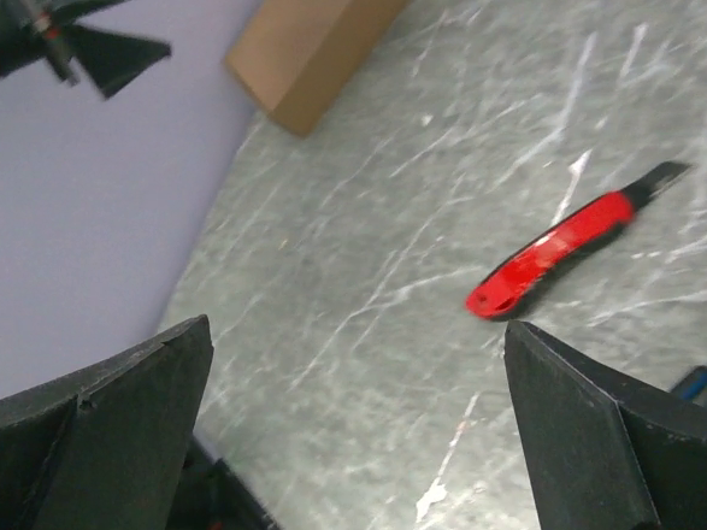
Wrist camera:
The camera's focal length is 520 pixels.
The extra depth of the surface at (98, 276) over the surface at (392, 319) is 23.0 cm.
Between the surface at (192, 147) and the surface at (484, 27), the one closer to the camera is the surface at (484, 27).
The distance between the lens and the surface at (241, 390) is 61.3 cm.
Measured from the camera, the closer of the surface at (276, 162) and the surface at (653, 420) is the surface at (653, 420).
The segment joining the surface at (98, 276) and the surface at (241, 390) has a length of 27.8 cm.
